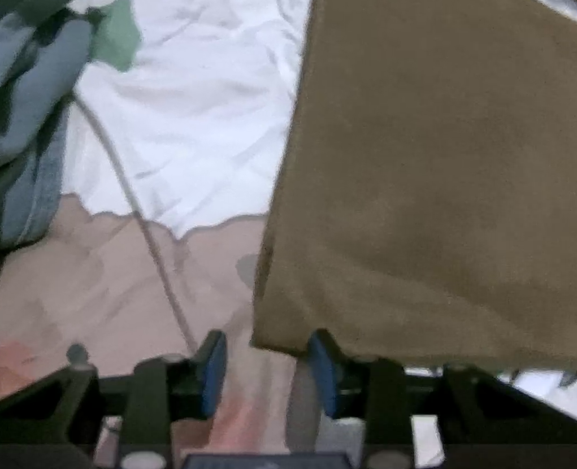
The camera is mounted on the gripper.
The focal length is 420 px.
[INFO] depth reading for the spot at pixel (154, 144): 219 millimetres
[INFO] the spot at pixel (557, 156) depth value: 244 millimetres
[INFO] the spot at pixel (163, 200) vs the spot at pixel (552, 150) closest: The spot at pixel (163, 200)
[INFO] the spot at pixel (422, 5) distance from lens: 293 millimetres
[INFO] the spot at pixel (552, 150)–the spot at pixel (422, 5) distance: 153 millimetres
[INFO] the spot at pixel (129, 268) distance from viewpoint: 191 millimetres
